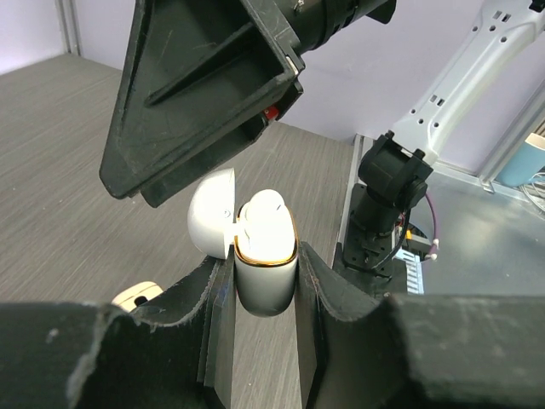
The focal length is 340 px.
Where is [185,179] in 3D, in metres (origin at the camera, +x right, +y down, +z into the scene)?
(-0.055, -0.017, 0.209)

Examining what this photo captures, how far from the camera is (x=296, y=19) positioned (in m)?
0.164

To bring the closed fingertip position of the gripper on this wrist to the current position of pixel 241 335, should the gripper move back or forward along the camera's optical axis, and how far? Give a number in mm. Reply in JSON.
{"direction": "forward", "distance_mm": 204}

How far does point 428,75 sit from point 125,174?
26.84 inches

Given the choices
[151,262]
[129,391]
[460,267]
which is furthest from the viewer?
[460,267]

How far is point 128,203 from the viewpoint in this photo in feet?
1.515

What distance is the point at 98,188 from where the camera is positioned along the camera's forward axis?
471 mm

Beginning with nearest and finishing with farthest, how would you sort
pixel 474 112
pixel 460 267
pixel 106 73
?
pixel 460 267 < pixel 474 112 < pixel 106 73

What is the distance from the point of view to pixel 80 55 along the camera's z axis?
817 mm

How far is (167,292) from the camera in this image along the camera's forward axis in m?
0.087

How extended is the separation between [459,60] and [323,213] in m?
0.272

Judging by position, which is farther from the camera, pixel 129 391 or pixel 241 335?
pixel 241 335

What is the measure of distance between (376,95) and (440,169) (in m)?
0.215

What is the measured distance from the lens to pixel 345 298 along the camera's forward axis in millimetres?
81

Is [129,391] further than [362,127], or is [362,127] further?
[362,127]

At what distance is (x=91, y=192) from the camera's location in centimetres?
46.2

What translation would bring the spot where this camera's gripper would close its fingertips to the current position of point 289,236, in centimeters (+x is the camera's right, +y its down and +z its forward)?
(0.9, -0.8, -3.3)

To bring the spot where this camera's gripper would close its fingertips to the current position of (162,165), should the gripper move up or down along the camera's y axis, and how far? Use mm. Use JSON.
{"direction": "up", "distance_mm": 33}

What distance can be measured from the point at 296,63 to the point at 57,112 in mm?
603

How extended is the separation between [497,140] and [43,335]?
83.1cm

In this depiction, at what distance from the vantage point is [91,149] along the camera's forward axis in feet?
1.751

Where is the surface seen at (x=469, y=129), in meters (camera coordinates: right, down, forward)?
(0.407, -0.160, 0.687)

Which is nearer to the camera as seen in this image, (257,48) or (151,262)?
(257,48)

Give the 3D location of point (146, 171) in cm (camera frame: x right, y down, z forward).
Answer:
(-4.6, -1.3, 12.2)

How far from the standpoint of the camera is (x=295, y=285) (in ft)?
0.395

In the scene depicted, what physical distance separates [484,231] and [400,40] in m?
0.383

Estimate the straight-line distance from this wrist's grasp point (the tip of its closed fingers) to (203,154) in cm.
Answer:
9.0
